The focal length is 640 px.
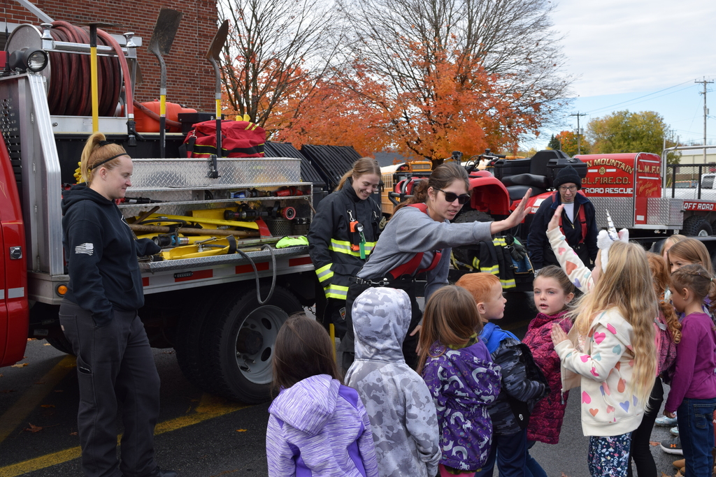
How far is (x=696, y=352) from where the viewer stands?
3393mm

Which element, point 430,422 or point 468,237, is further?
point 468,237

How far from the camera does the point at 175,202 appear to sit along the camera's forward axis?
458 centimetres

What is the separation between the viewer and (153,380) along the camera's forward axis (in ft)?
12.4

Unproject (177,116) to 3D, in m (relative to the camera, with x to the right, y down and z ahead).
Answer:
(-1.64, -1.11, 5.77)

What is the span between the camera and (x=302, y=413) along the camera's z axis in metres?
2.12

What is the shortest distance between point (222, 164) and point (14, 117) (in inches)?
56.7

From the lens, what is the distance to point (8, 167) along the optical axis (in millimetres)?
3965

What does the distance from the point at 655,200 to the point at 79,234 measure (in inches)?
373

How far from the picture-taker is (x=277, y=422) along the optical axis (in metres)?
2.20

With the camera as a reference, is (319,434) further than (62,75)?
No

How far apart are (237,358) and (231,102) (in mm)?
12475

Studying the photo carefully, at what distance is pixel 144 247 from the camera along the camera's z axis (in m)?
4.08

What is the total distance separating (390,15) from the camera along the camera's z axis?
2128 cm

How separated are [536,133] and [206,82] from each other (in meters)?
11.3

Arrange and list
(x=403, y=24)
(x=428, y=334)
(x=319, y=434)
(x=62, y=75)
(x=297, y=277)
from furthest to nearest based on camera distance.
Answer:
(x=403, y=24) → (x=297, y=277) → (x=62, y=75) → (x=428, y=334) → (x=319, y=434)

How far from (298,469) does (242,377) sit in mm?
2745

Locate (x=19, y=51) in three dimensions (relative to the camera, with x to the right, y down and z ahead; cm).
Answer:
(-216, -120, 407)

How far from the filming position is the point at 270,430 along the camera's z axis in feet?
7.29

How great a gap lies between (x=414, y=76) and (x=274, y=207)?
16.2 metres

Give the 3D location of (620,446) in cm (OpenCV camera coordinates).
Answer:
(126, 100, 305)

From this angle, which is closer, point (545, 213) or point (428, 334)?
point (428, 334)

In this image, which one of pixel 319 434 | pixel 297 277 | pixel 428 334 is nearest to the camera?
pixel 319 434
